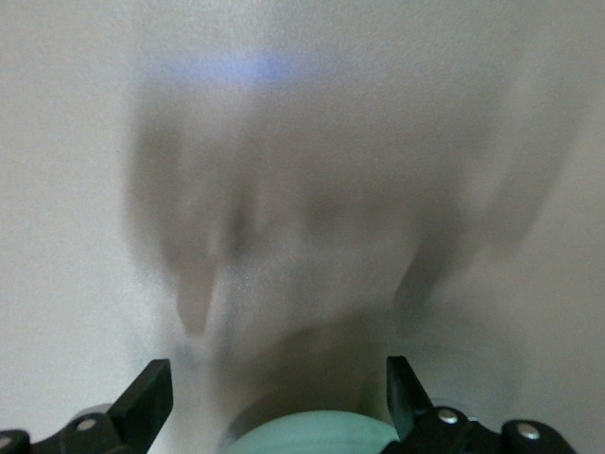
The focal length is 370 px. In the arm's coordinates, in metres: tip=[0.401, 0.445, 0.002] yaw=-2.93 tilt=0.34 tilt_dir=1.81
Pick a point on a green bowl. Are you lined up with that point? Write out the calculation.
Green bowl: pixel (312, 430)
Going straight down, the gripper lands at: (280, 356)
Gap right in the image ≈ 0.013 m
Gap up in the image ≈ -0.025 m
Image right, in the arm's axes = (cos(yaw), sin(yaw)) = (cos(-2.93), sin(-2.93)) = (-0.978, -0.210)
Image up, in the arm's axes = (-sin(yaw), cos(yaw)) = (0.210, -0.978)
Move = gap right × image right + gap up × image up = 0.013 × (-0.978, -0.210) + (-0.025) × (0.210, -0.978) = (-0.018, 0.022) m
New position = tip + move = (0.401, 0.445) + (-0.018, 0.022) = (0.383, 0.467) m
Length of the move = √((-0.018)² + 0.022²) = 0.028 m
Lined up (within 0.02 m)? 0.028 ≥ 0.02, so no
